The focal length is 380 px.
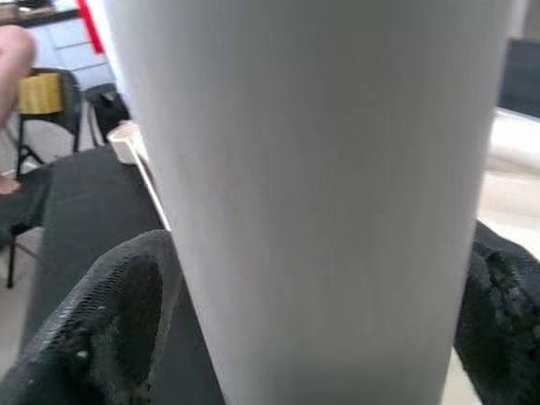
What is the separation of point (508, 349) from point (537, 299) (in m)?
0.01

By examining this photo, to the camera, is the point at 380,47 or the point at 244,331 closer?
the point at 380,47

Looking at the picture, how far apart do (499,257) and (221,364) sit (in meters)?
0.05

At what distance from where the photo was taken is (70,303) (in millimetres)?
64

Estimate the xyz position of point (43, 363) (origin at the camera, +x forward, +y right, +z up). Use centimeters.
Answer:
(5.6, -3.3, -2.3)

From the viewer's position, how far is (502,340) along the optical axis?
6.5 centimetres

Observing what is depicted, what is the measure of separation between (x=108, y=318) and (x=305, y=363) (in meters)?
0.03

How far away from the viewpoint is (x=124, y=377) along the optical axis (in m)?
0.07

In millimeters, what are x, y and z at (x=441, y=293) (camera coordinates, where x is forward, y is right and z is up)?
(56, 25, -13)

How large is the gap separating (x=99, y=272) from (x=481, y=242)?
0.233 feet

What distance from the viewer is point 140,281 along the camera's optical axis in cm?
7.3

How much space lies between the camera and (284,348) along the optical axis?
5.8cm

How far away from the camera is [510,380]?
0.06m

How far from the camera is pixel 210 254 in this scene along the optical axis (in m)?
0.06

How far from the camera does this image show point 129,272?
0.232 ft

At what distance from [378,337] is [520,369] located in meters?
0.03

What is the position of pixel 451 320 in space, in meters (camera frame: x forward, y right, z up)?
(0.061, 0.029, -0.019)

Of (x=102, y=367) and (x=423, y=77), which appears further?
(x=102, y=367)

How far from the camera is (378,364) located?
58 millimetres

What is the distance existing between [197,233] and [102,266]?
0.03 metres

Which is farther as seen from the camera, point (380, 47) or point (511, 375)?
point (511, 375)
